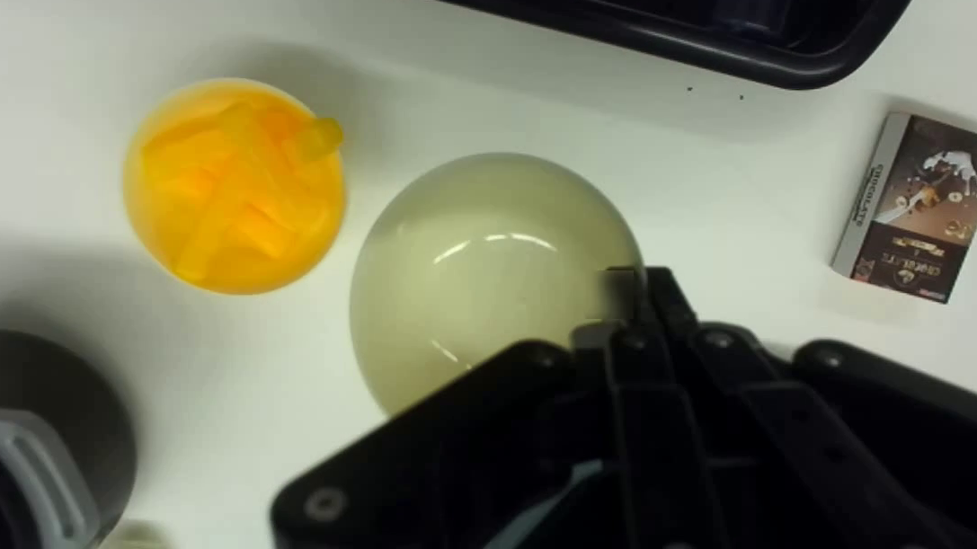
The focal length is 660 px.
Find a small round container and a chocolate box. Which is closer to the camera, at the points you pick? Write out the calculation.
Small round container: at (237, 194), depth ≈ 24.8 cm
Chocolate box: at (925, 208), depth ≈ 29.1 cm
Comparison: 24.8 < 29.1
Closer to the camera: small round container
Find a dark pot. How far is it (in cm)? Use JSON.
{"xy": [36, 405], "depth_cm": 25.1}
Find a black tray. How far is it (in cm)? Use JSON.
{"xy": [565, 13], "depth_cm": 24.6}
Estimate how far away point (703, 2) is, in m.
0.27
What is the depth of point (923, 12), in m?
0.29
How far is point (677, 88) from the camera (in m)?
0.29
